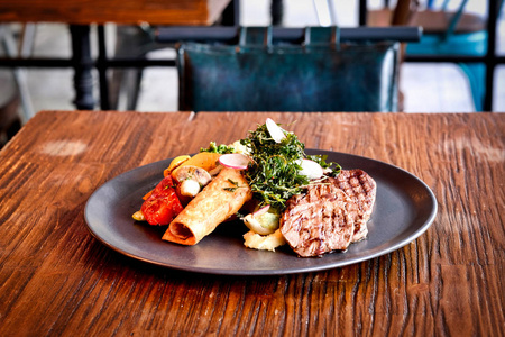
the baked pasta tube width: 1.2 inches
the plated food span: 7.7 inches
the dark ceramic plate at (227, 240) longest visible dimension: 11.5 inches
the dark ceramic plate at (227, 240) range from camera: 29.4 inches
the green herb garnish physical width: 2.7 inches
